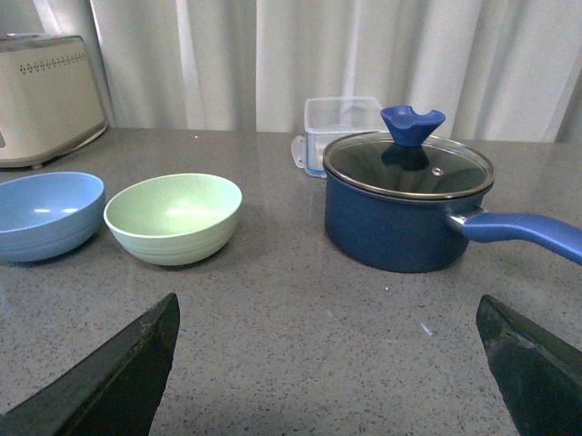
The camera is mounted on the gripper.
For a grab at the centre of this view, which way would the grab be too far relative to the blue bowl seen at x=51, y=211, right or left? Right
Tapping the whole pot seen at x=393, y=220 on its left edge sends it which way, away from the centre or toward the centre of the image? Away from the centre
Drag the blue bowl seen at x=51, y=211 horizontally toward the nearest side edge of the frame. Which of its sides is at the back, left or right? Right
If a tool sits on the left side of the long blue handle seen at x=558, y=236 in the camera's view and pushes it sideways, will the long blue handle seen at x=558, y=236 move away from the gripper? Yes
